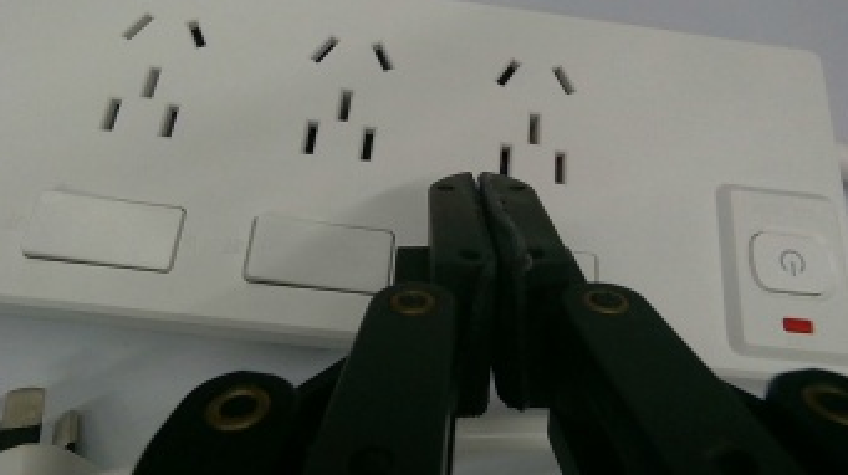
Input: width of the power button at x=794, y=272? Round it.
Output: About 0.02 m.
Input: What is the Euclidean distance between the white power strip at x=192, y=128 and the power button at x=794, y=272? Round it.
Output: It's about 0.14 m.
